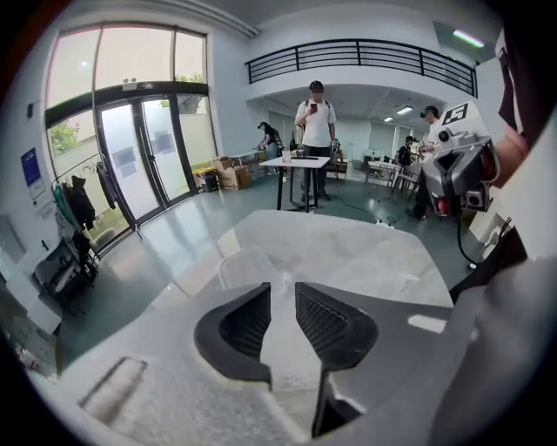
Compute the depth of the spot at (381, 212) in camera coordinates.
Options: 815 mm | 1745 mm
1745 mm
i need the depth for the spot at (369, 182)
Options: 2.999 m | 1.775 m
2.999 m
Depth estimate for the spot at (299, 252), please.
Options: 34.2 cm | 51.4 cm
34.2 cm
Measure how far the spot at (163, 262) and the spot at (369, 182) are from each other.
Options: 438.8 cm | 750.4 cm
438.8 cm
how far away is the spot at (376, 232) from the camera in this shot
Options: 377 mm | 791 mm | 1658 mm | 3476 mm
377 mm
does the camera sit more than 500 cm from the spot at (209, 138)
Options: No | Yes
No
